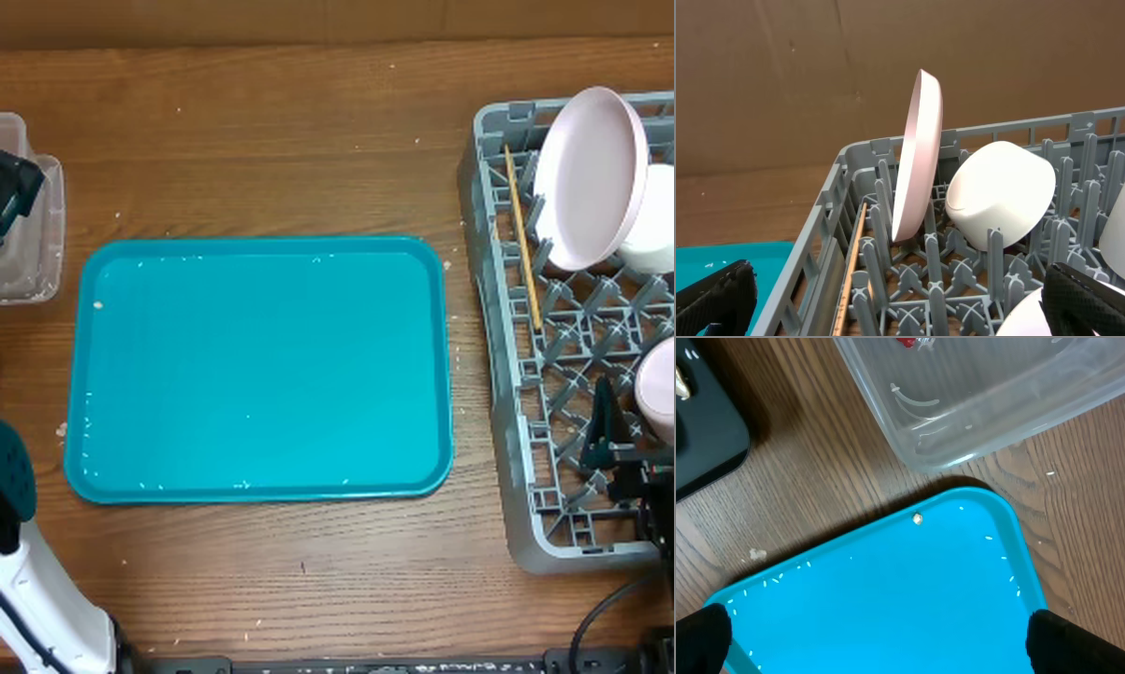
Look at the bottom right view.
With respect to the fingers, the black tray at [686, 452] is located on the left.
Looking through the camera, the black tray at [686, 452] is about 9.7 inches away.
